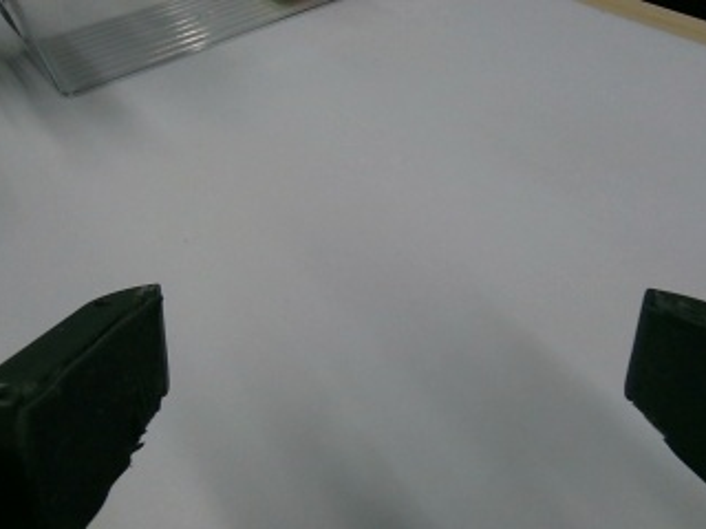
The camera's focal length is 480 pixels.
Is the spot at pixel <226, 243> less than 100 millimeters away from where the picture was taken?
No
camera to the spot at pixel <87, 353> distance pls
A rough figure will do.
Approximately 67 millimeters
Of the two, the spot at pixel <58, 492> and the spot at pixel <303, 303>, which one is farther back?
The spot at pixel <303, 303>
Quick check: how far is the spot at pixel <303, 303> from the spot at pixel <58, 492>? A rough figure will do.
Approximately 142 millimeters
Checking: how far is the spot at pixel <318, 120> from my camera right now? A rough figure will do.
Approximately 288 millimeters
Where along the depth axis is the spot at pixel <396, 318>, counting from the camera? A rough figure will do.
Approximately 195 millimeters
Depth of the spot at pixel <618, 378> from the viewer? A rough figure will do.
Approximately 177 millimeters
